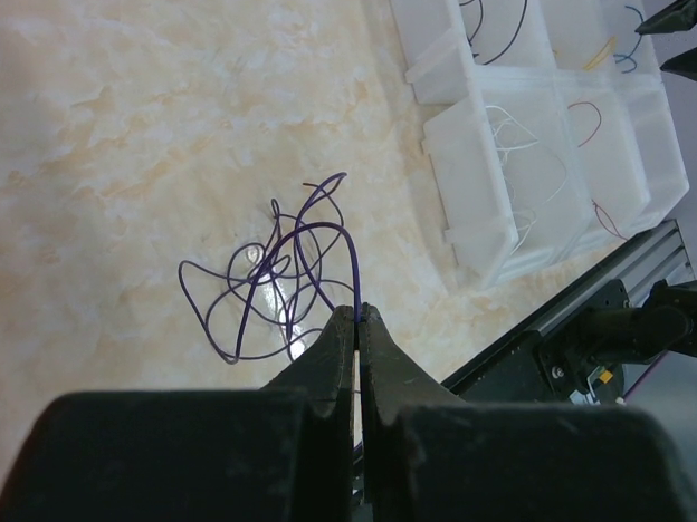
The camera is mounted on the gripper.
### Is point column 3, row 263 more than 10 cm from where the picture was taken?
Yes.

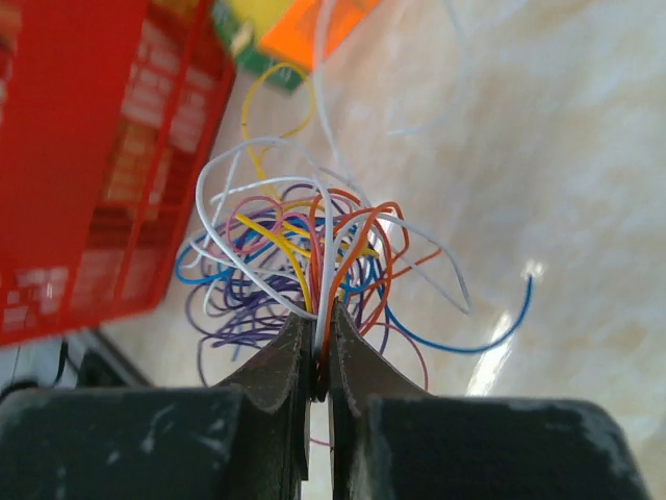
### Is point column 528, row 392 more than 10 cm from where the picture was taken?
Yes.

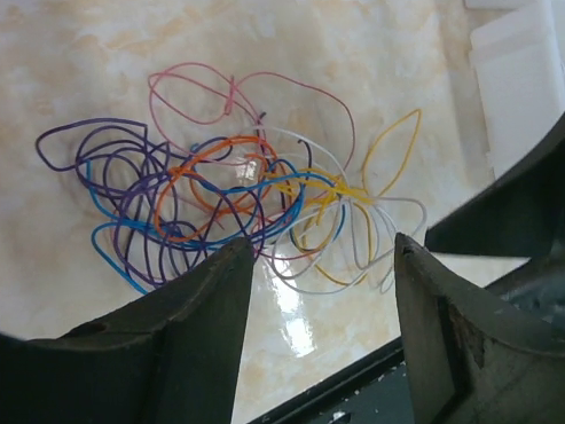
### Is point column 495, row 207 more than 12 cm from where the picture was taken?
Yes.

